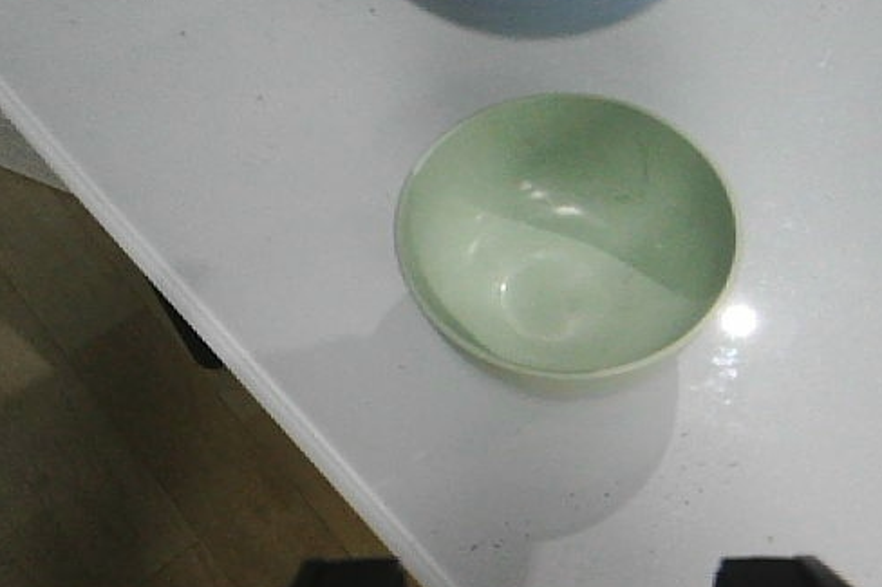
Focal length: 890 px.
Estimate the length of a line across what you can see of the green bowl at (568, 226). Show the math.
Real size ≈ 12.8 cm
Edges: (396, 235), (734, 235)
Apparent size = 734 - 396 = 338 px
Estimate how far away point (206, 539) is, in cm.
112.6
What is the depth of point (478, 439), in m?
0.36
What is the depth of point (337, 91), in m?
0.45
